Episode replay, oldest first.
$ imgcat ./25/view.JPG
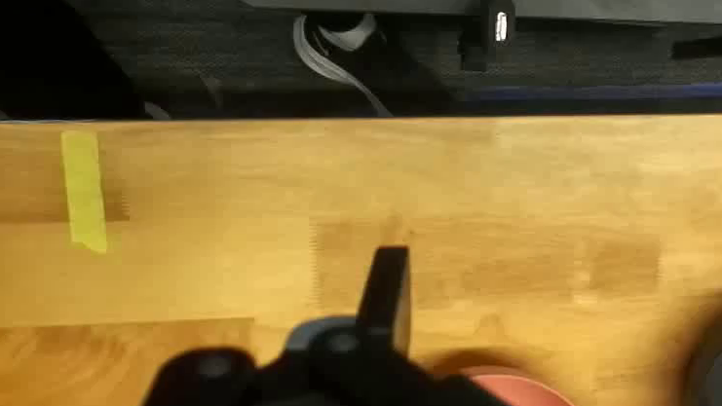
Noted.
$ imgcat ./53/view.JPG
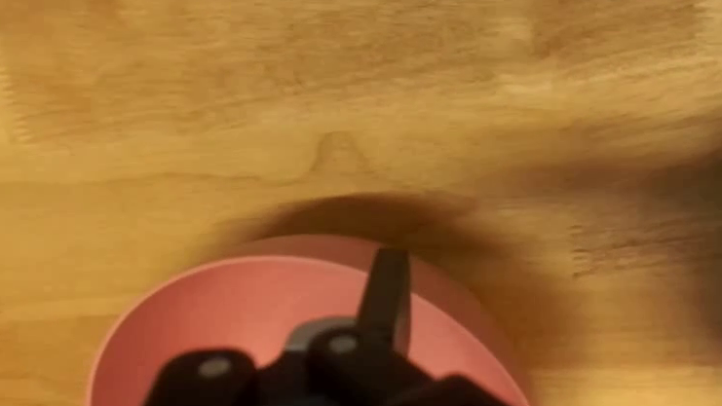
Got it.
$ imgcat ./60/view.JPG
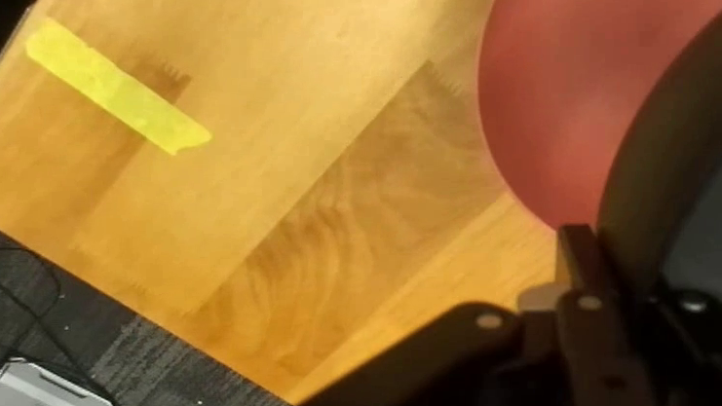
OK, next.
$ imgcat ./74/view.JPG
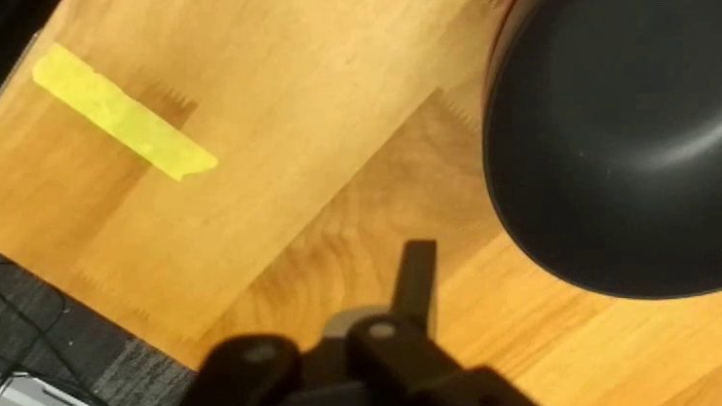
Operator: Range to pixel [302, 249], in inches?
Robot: Around 15.3 inches
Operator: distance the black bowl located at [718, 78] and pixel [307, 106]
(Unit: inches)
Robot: Around 7.4 inches
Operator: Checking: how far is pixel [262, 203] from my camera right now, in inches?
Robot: Around 14.9 inches
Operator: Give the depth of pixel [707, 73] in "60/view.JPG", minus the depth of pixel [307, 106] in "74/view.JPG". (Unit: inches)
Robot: -8.8 inches
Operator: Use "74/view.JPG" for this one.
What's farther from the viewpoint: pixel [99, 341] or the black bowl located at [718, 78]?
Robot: Pixel [99, 341]
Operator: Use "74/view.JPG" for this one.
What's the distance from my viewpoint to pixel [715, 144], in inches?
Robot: Around 11.6 inches
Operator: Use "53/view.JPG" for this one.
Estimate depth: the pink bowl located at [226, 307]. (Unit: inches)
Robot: Around 11.9 inches
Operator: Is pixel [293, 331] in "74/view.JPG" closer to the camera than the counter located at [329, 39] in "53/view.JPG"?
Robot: No
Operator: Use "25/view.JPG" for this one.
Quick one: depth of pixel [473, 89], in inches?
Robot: Around 53.3 inches
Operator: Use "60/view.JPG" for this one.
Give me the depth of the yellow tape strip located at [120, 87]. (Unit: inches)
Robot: Around 14.5 inches
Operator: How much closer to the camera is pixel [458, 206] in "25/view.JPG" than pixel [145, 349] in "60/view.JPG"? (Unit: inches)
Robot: 36.5 inches
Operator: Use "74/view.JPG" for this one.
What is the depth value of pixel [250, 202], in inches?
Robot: Around 14.9 inches
